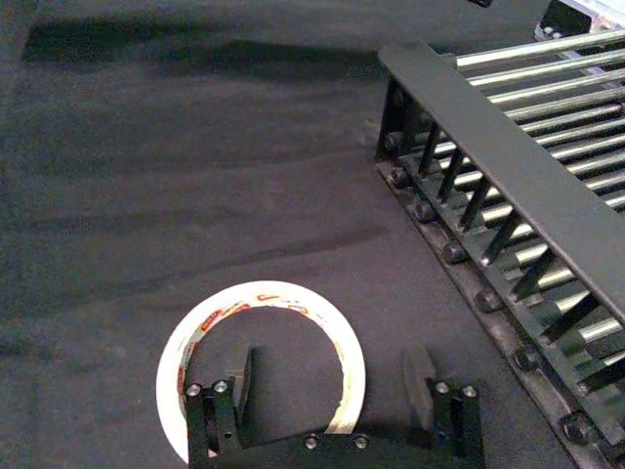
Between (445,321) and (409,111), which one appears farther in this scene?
(409,111)

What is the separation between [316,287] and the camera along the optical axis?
213mm

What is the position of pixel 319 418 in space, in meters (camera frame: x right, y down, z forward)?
(0.002, 0.079, 0.170)

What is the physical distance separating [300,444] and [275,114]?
26.0 cm

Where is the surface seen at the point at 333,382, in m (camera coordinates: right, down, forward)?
(0.009, 0.067, 0.180)

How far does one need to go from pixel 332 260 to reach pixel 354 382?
0.075 meters

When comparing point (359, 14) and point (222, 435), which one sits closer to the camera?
point (222, 435)

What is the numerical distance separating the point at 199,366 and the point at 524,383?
0.154 m

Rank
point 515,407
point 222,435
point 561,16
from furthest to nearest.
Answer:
1. point 561,16
2. point 515,407
3. point 222,435

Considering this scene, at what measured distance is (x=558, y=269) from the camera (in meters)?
0.204

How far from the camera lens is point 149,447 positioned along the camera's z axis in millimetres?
162

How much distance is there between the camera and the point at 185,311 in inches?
7.99

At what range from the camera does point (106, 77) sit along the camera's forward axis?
0.353m

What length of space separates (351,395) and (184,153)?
0.687 ft

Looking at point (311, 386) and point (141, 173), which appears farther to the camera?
point (141, 173)

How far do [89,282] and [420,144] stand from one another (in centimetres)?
21.9

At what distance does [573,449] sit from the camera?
16.0cm

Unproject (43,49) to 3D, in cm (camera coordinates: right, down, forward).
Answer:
(-27.6, -19.4, 38.7)

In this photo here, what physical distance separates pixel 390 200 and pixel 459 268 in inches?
2.57

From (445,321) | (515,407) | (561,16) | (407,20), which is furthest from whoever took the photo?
(407,20)

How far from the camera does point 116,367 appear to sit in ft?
0.603

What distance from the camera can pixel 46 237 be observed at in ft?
0.766

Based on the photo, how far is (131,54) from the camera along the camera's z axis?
0.382 m
